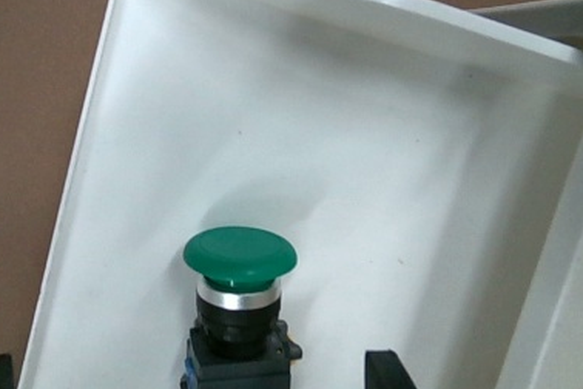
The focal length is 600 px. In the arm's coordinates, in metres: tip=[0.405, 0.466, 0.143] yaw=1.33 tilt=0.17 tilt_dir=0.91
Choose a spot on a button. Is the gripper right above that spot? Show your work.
Button: at (239, 345)
Spot straight below the gripper: (174, 283)
Gap right in the picture ≈ 0.019 m
Gap up in the picture ≈ -0.011 m
Picture right, in the arm's axes = (cos(yaw), sin(yaw)) = (cos(1.33), sin(1.33)) = (0.238, 0.971)
Picture up, in the arm's axes = (-sin(yaw), cos(yaw)) = (-0.971, 0.238)
Move = gap right · picture right + gap up · picture up = 0.019 · (0.238, 0.971) + (-0.011) · (-0.971, 0.238) = (0.015, 0.016) m
Target = tip + move = (0.405, 0.466) + (0.015, 0.016) = (0.420, 0.482) m
Distance to move = √(0.015² + 0.016²) = 0.022 m
Lined up (within 0.02 m)? 0.022 ≥ 0.02, so no
